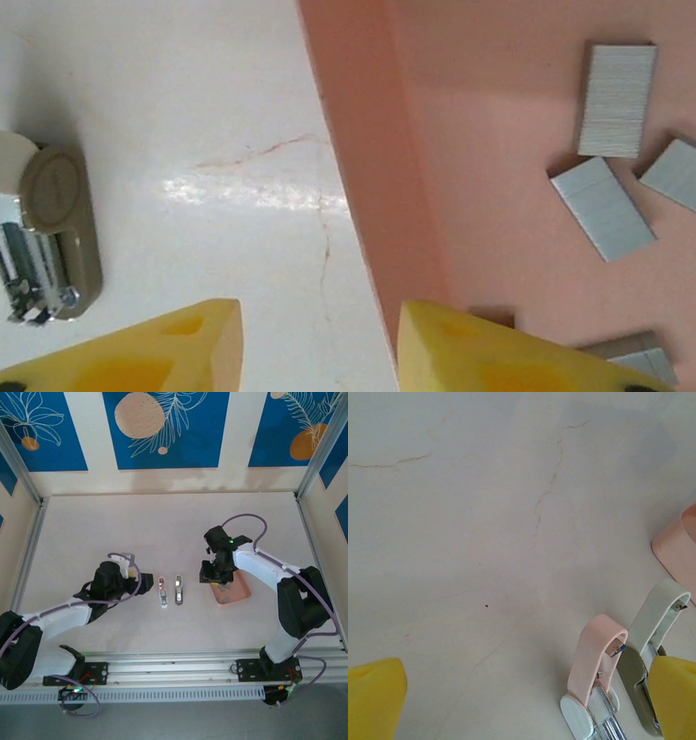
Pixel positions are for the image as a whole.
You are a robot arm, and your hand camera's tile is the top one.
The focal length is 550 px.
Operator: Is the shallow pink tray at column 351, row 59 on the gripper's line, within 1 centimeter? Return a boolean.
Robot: False
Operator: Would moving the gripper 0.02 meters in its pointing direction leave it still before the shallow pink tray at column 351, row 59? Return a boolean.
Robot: True
